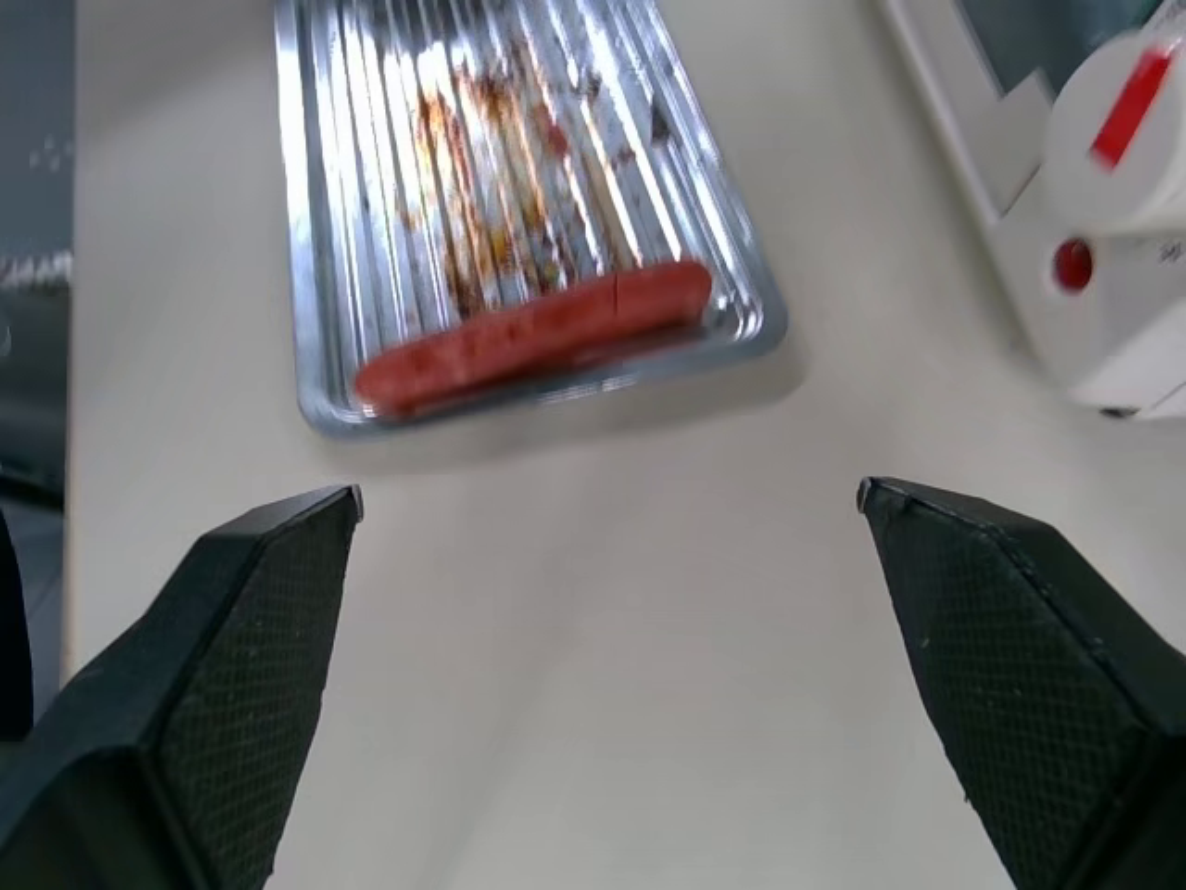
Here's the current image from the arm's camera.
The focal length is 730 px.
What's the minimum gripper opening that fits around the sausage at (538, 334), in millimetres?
That'd be about 21 mm.
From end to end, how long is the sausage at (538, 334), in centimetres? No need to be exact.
About 10 cm.
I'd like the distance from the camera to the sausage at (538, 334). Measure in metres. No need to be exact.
The camera is 0.20 m from the sausage at (538, 334).
